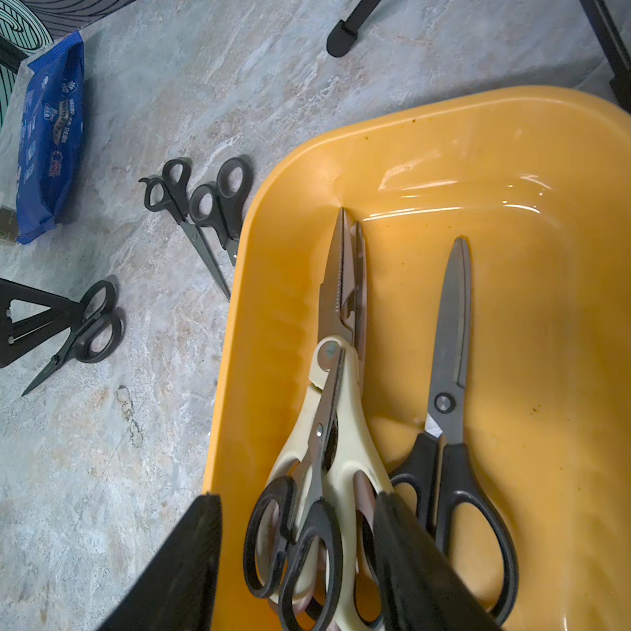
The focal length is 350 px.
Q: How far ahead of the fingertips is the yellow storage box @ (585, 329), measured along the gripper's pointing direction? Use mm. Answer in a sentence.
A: The forward offset of the yellow storage box @ (585, 329) from the gripper's fingertips along the gripper's axis is 71 mm.
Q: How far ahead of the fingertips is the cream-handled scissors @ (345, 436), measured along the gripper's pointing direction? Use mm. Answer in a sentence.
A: The forward offset of the cream-handled scissors @ (345, 436) from the gripper's fingertips along the gripper's axis is 63 mm.
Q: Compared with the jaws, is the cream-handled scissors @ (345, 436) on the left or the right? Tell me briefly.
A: Measured against the claw, the cream-handled scissors @ (345, 436) lies right.
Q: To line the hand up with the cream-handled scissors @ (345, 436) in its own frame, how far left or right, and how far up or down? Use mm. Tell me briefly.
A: Move 25 mm to the right and 36 mm down.
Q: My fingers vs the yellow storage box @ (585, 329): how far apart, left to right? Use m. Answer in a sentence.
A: Compared with the fingertips, the yellow storage box @ (585, 329) sits off to the side by 0.125 m to the right.
